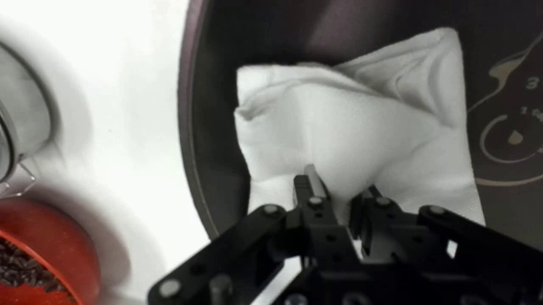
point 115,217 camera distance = 10.4 inches
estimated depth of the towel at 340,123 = 5.6 inches
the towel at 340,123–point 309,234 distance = 2.4 inches
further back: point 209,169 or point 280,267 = point 209,169
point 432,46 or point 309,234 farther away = point 432,46
